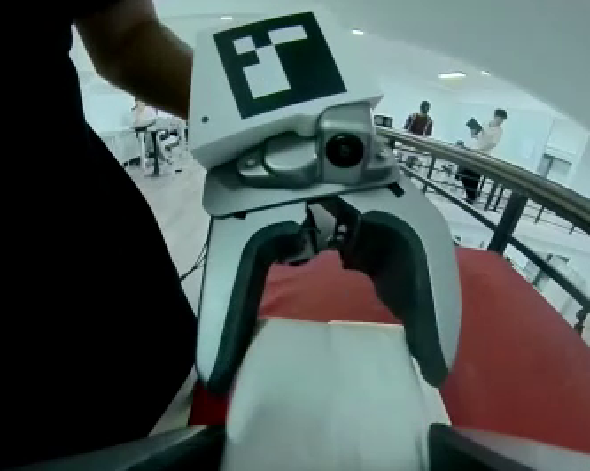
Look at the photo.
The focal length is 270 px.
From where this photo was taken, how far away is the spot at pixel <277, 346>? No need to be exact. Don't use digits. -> twelve centimetres
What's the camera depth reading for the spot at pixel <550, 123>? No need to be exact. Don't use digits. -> four hundred two centimetres
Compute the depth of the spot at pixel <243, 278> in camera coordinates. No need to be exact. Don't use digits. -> thirteen centimetres
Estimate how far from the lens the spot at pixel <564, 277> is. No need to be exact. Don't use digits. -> fifty-seven centimetres
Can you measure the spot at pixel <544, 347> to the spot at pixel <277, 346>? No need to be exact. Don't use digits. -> sixty centimetres
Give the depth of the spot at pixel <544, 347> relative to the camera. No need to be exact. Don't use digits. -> thirty-eight centimetres
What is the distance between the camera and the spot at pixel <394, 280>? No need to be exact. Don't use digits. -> sixteen centimetres
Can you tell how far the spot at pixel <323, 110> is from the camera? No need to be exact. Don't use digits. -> twelve centimetres
